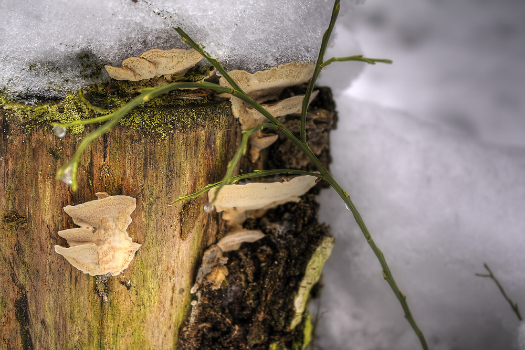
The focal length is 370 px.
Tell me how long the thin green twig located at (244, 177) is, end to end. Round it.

~4 cm

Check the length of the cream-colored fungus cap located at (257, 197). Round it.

~3 cm

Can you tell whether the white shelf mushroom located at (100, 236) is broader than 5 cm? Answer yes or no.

no

